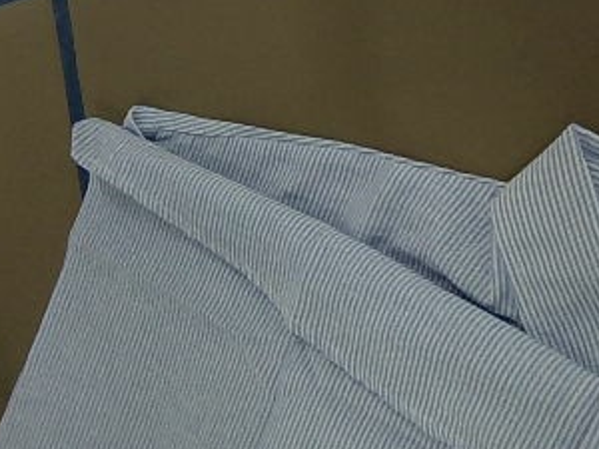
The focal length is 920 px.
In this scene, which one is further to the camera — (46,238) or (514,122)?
(46,238)

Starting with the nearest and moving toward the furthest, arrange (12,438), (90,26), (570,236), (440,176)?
(570,236), (440,176), (90,26), (12,438)

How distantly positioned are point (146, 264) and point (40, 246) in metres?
0.075

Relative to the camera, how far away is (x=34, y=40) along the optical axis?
18.86 inches

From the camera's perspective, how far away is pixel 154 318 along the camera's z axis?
1.461 ft

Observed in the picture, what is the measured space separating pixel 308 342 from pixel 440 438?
7.0 cm

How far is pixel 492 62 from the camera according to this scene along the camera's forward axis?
354 mm

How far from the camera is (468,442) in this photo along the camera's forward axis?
357 millimetres

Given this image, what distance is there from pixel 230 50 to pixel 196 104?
0.031 meters

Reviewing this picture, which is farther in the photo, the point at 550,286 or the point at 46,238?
the point at 46,238

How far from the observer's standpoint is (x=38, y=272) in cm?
49.1

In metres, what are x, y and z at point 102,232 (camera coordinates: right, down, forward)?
(-0.094, 0.004, 0.456)

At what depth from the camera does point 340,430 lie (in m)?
0.396

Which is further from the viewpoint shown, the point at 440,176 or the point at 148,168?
the point at 148,168

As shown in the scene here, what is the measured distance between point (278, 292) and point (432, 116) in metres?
0.102

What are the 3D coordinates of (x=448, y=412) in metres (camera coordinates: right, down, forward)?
(0.058, 0.074, 0.359)

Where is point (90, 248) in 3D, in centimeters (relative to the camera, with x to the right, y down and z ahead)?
(-10.1, 1.2, 46.1)

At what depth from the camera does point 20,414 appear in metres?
0.496

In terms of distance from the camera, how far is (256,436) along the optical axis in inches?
16.50

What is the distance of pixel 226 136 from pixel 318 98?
0.156ft

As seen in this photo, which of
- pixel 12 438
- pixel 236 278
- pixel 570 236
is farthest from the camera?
pixel 12 438

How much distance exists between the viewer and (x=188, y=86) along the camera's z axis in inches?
16.95

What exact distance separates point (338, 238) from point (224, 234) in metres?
0.061
